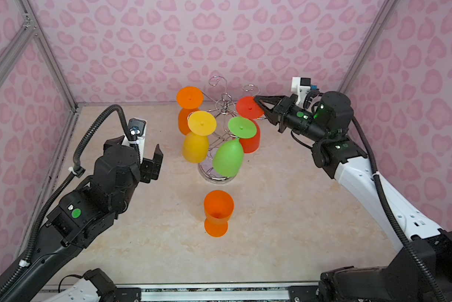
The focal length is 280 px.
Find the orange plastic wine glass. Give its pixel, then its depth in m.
(219, 208), 0.757 m
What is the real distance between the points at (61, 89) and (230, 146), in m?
0.811
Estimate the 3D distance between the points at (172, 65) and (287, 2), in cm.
46.9
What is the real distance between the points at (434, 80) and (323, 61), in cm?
38.5
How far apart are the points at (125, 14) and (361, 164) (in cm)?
83.6
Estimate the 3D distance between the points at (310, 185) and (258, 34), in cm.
57.3
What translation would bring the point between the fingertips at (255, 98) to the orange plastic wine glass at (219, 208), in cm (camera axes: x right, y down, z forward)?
-9.4, 29.7, 2.2
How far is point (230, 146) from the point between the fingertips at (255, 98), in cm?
14.4
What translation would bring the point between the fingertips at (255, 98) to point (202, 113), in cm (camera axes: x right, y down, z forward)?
-14.1, 4.1, -0.6
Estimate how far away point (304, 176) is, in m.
1.002
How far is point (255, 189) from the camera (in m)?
0.967
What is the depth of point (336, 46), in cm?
105.8
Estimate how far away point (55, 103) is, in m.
1.136
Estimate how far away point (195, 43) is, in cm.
104.2
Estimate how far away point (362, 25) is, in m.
0.983
